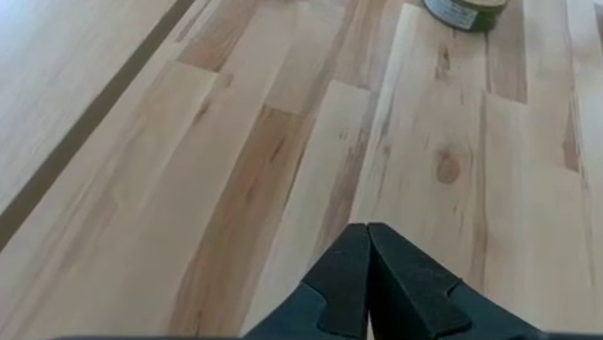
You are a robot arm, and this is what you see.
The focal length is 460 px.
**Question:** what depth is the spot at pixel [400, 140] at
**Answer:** 14.1 in.

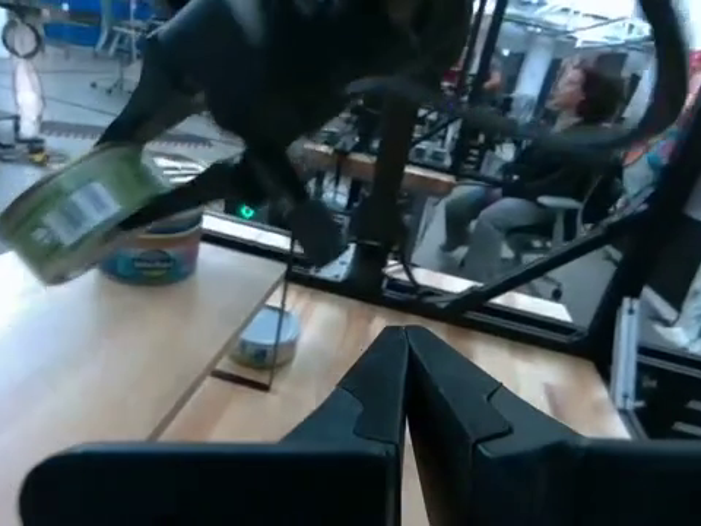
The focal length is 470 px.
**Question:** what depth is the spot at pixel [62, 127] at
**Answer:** 153.7 in.

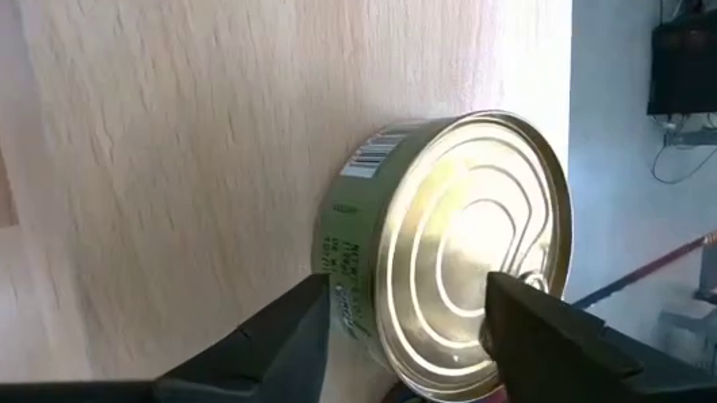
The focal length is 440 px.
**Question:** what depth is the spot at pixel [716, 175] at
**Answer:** 122.4 in.

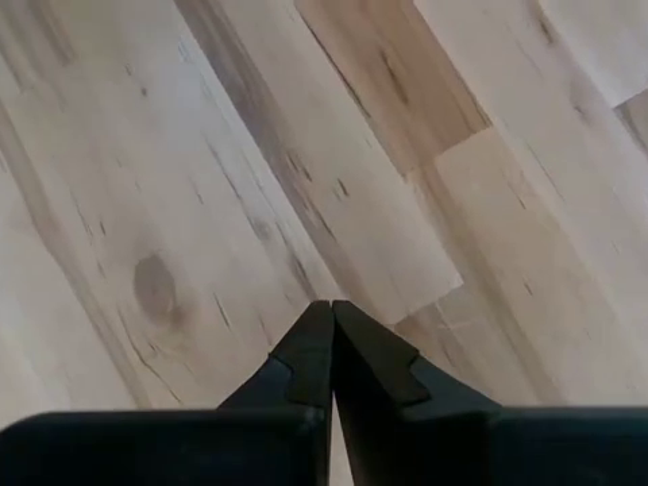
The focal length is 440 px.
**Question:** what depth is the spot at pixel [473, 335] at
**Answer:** 6.9 in.

